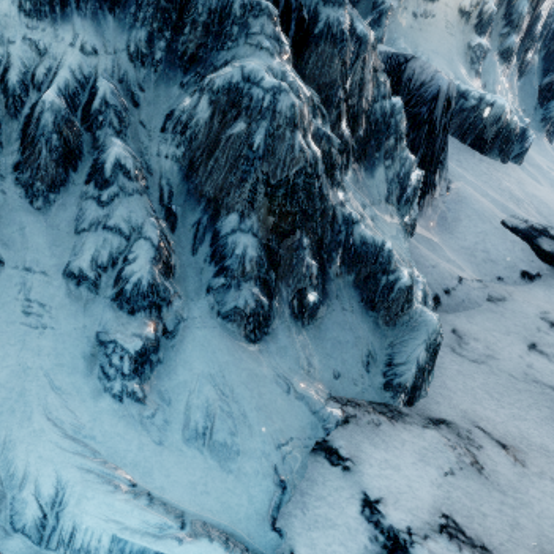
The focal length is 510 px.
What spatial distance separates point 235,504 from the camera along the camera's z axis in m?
4.33

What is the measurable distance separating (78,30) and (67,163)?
189 centimetres

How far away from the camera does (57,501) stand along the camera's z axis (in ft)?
11.1

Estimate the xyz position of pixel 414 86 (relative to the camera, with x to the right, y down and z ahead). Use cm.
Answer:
(259, -375, 1087)

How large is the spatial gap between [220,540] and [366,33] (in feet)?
25.3

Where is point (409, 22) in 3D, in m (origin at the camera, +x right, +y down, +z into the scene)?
(3.90, -7.85, 17.12)

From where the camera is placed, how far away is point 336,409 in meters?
5.67

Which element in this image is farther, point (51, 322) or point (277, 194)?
point (277, 194)

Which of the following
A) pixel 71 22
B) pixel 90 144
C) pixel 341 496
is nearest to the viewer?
pixel 341 496

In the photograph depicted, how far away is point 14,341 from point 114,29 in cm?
420

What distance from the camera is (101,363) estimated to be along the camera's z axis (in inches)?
170

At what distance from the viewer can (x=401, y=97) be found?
10799 millimetres

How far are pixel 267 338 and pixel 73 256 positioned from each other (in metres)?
2.37

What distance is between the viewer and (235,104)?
585 cm

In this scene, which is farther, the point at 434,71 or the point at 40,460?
the point at 434,71

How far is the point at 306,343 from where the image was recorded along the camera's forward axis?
621 centimetres

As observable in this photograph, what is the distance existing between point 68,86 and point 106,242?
1929 millimetres

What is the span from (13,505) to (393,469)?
3.64m

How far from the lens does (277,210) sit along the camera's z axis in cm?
597

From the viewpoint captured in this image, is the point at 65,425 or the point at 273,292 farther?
the point at 273,292

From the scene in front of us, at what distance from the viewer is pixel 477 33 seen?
1844 cm

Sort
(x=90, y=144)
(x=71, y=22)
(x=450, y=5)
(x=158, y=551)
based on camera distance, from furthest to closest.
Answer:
(x=450, y=5) → (x=71, y=22) → (x=90, y=144) → (x=158, y=551)

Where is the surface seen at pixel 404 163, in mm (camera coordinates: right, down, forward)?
(2144, -1976, 9583)
